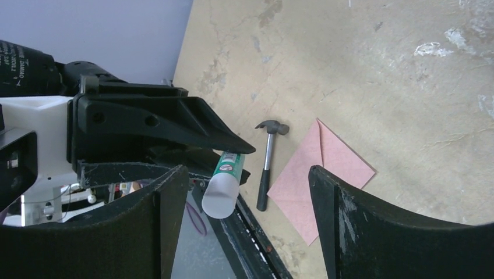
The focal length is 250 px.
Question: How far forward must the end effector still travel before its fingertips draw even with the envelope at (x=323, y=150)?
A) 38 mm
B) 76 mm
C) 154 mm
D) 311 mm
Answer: C)

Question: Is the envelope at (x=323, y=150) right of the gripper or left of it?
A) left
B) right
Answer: B)

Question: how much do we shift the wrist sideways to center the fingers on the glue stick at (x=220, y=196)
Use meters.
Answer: left 0.018 m

